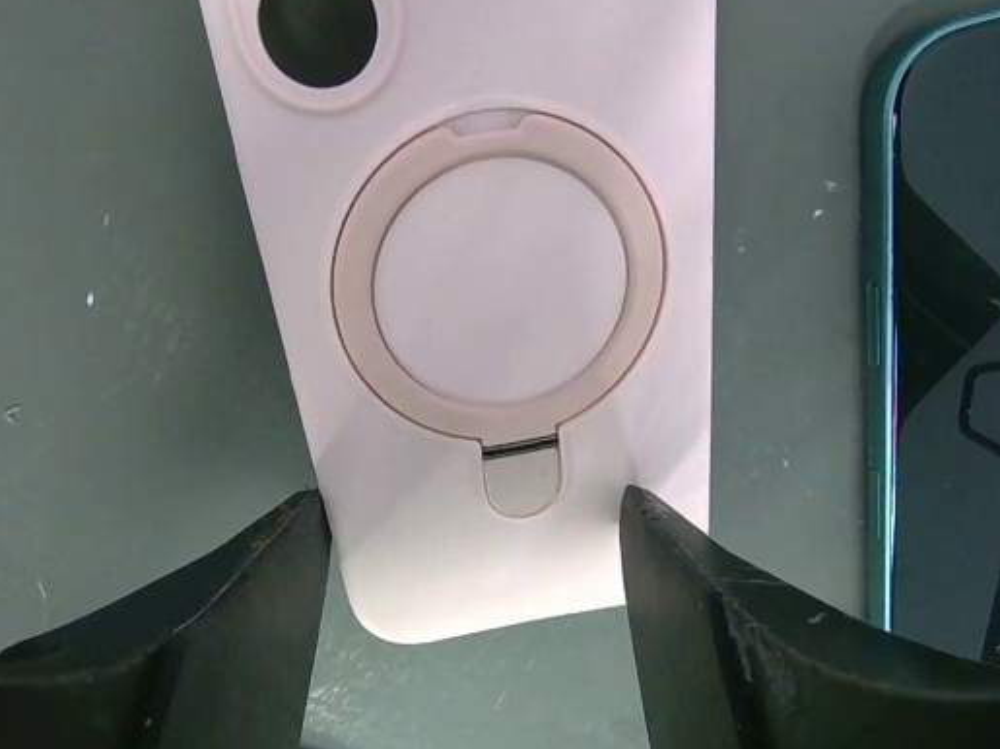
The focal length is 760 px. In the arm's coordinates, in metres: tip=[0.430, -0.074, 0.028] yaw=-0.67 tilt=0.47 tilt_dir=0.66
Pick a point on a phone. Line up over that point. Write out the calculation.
Phone: pixel (969, 105)
Where the gripper would land: (473, 510)
Gap right in the picture ≈ 0.082 m
Gap up in the picture ≈ 0.073 m
Picture right, in the arm's axes = (cos(yaw), sin(yaw)) = (cos(-0.67), sin(-0.67)) = (0.784, -0.621)
Picture up, in the arm's axes = (-sin(yaw), cos(yaw)) = (0.621, 0.784)
Move = gap right * picture right + gap up * picture up = 0.082 * (0.784, -0.621) + 0.073 * (0.621, 0.784) = (0.110, 0.006) m
Goal = tip + move = (0.430, -0.074) + (0.110, 0.006) = (0.540, -0.068) m
Distance to move = sqrt(0.110^2 + 0.006^2) = 0.110 m
Lined up before the move (within 0.02 m)? 0.110 >= 0.02, so no
